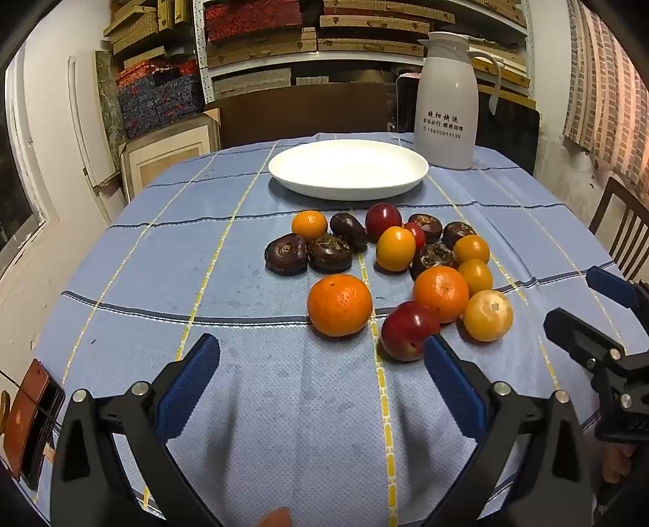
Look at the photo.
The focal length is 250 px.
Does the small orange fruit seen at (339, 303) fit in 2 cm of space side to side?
no
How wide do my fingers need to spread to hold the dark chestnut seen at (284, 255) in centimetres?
4.1 cm
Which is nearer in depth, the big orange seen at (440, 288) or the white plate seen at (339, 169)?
the big orange
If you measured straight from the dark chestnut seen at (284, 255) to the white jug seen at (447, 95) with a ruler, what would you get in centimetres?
42.9 cm
